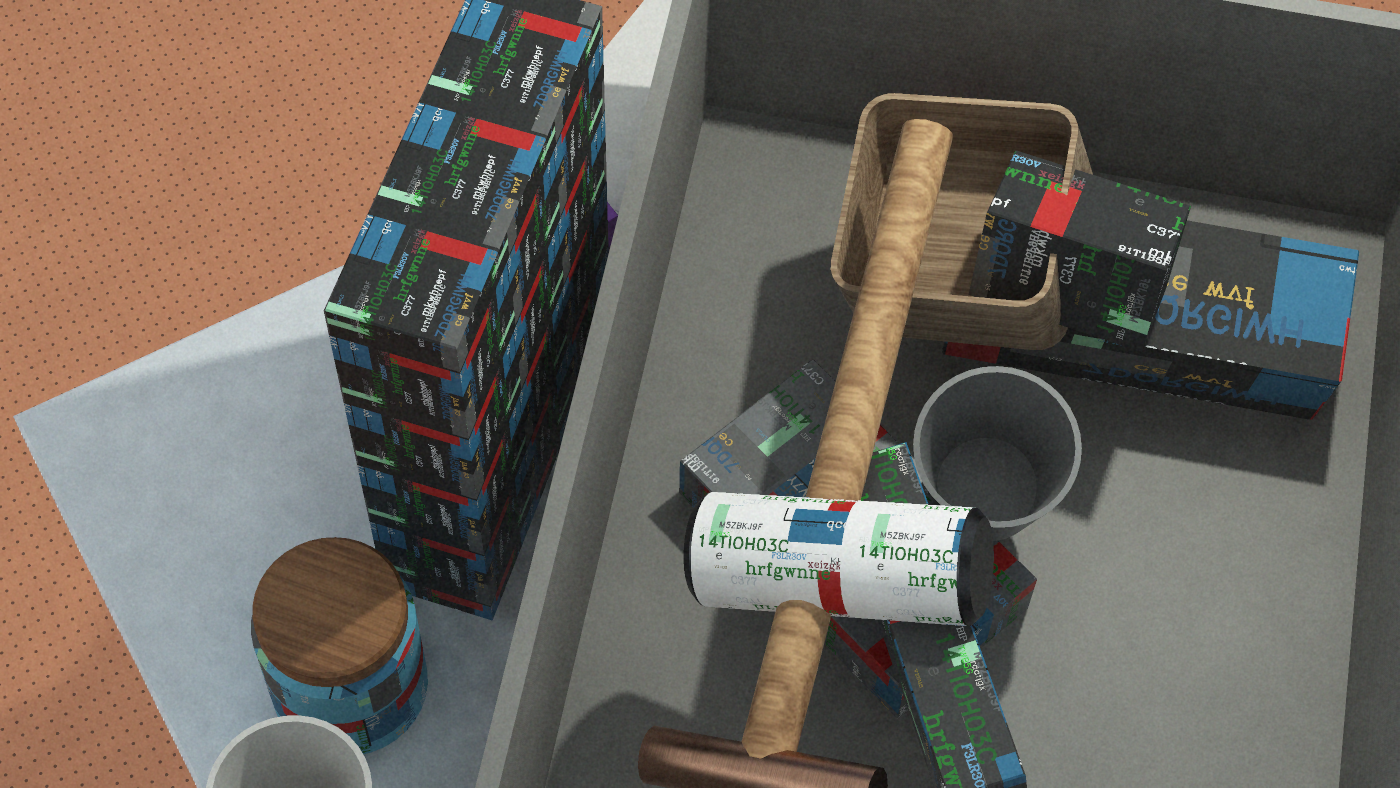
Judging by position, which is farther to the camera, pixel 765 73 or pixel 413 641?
pixel 765 73

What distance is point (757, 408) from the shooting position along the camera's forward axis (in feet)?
4.360

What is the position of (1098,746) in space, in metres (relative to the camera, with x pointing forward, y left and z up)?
(1.285, -0.196, -0.174)

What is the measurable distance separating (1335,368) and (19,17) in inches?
52.35

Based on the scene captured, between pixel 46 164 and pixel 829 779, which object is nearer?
pixel 829 779

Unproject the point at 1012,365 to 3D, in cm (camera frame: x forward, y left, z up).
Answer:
(138.5, -16.6, 1.5)

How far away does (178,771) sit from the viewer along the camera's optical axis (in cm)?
191.3

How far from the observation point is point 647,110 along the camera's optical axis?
4.131 feet

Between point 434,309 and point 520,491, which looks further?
point 520,491

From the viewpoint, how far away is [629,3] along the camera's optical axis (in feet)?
7.388

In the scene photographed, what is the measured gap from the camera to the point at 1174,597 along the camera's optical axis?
4.345 feet

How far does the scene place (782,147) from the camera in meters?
1.451

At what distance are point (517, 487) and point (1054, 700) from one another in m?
0.287

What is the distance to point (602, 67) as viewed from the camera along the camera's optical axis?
1.192 m

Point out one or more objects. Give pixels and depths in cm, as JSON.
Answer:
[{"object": "hammer", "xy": [829, 480], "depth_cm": 119.4}, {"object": "box", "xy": [477, 295], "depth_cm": 108.1}]

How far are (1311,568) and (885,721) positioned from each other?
0.776ft

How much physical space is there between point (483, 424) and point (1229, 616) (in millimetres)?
410

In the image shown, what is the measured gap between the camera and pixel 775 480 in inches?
51.56
